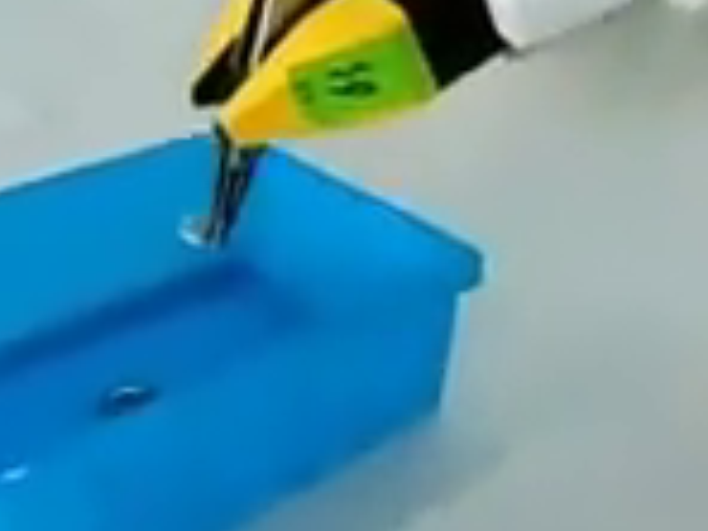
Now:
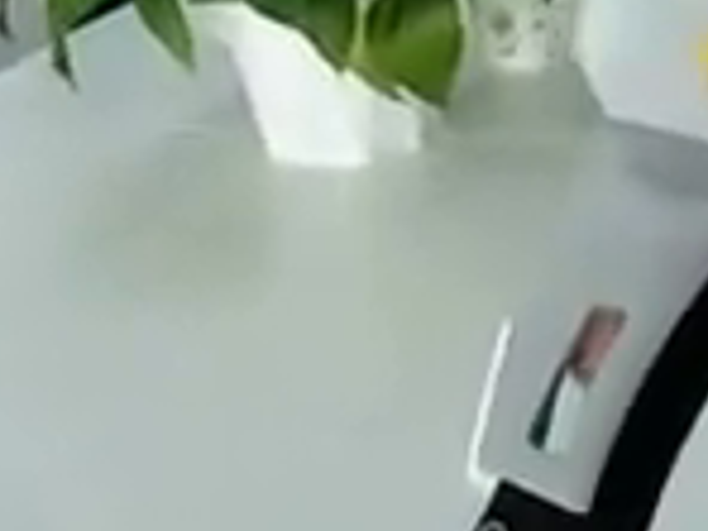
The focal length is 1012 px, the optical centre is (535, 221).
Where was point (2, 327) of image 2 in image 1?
[151, 0]
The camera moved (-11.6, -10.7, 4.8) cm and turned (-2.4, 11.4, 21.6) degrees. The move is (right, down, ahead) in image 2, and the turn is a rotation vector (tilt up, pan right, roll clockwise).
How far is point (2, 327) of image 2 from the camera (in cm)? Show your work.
Same point in image 1: (151, 0)
Lens distortion: too large to triangulate
Depth ≈ 52.7 cm
